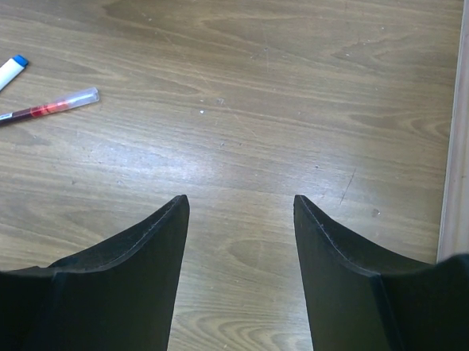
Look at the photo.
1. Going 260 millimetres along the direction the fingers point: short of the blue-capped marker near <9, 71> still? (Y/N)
N
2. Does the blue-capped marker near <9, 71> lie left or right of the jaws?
With respect to the fingers, the blue-capped marker near <9, 71> is located on the left.
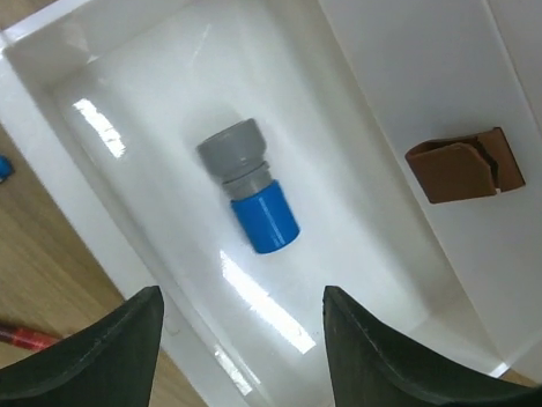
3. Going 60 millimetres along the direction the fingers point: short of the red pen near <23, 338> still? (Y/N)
N
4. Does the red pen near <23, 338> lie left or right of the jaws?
With respect to the fingers, the red pen near <23, 338> is located on the left.
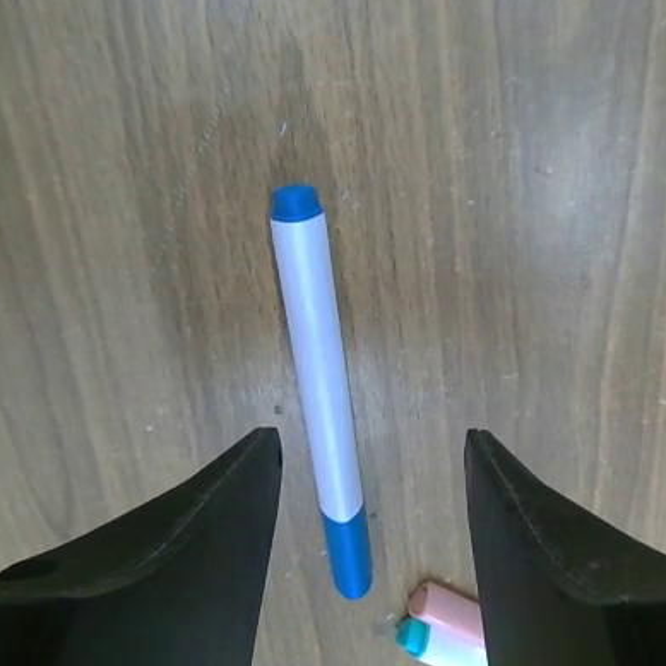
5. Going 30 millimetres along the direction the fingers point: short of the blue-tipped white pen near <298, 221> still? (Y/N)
Y
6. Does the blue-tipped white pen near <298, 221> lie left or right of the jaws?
With respect to the fingers, the blue-tipped white pen near <298, 221> is located on the left.
